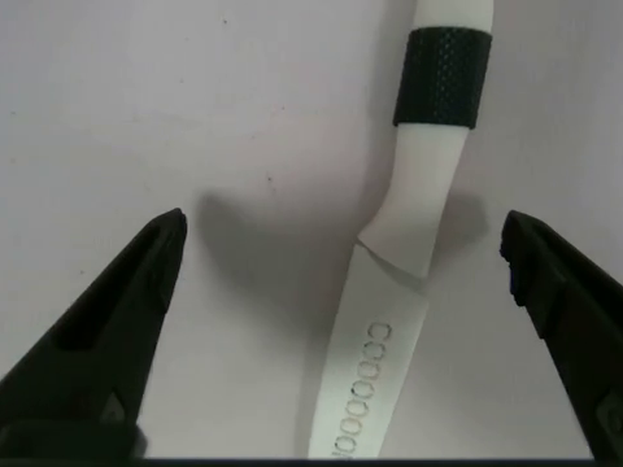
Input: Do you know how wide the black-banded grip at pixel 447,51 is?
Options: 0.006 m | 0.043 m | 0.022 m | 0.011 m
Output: 0.022 m
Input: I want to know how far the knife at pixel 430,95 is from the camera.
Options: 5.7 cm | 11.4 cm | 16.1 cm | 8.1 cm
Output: 11.4 cm
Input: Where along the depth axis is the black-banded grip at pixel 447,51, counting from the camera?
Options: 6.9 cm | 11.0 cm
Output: 11.0 cm
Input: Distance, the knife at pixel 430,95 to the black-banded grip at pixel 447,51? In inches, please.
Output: 0.5 in
